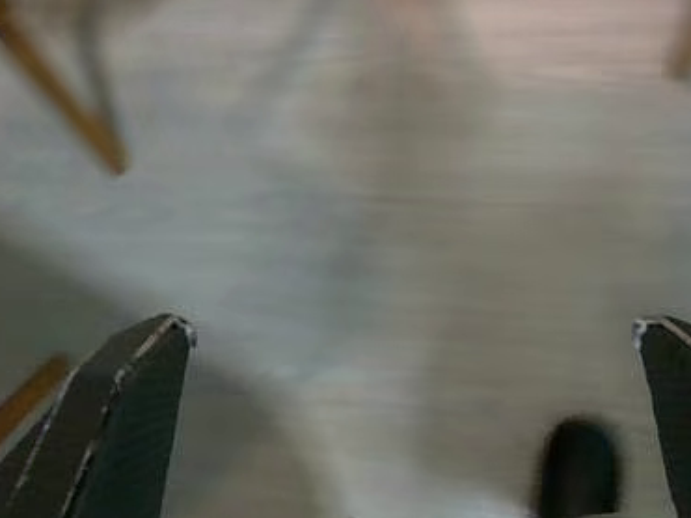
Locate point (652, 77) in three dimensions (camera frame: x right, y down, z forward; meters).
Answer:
(0.258, -0.153, 0.632)

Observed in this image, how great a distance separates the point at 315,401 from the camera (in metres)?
0.699

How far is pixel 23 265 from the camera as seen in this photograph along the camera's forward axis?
2.741 feet

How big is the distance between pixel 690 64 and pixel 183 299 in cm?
51.9

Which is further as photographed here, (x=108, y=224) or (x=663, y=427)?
(x=108, y=224)

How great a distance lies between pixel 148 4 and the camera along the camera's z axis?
805 millimetres

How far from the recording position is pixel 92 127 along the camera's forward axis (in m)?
0.707

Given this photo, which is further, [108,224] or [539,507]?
[108,224]

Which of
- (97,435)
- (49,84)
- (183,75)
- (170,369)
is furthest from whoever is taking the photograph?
(183,75)

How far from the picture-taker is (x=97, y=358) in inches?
3.57

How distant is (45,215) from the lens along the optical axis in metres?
0.832

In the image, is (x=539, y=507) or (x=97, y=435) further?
(x=539, y=507)

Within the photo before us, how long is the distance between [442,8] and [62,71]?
1.377 feet

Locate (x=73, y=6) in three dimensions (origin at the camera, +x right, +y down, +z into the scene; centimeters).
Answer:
(-29.5, -27.3, 82.6)

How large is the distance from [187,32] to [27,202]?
10.05 inches

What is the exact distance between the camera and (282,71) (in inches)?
29.84

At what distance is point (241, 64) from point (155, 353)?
0.717 m

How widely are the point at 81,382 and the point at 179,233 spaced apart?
717 millimetres

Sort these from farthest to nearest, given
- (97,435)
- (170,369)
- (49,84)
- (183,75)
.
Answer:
(183,75) > (49,84) > (170,369) > (97,435)

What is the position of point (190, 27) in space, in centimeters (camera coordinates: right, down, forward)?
(-16.1, -24.0, 79.1)

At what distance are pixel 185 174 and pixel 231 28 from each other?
0.156 metres

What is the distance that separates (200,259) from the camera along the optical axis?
778 mm

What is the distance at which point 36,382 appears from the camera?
0.764 metres
